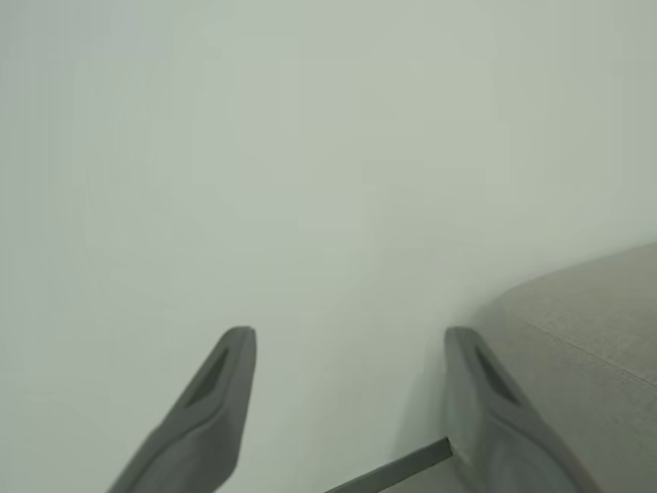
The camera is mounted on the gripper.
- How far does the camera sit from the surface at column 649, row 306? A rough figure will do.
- Around 48 centimeters
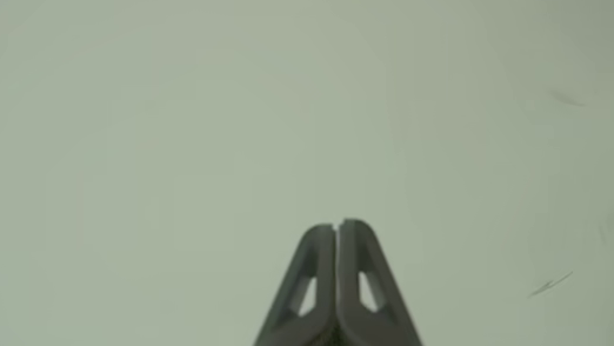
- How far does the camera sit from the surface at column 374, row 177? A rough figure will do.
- Around 61 centimeters
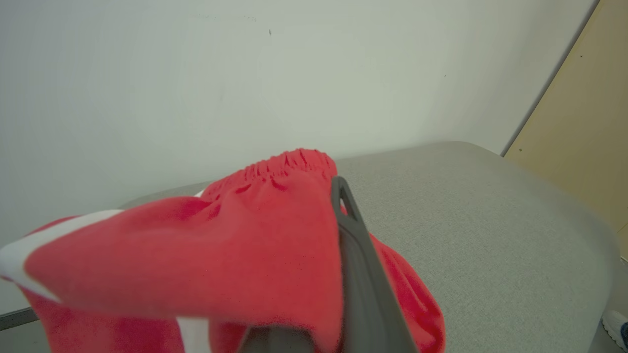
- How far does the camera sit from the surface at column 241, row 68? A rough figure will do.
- Around 37 centimeters
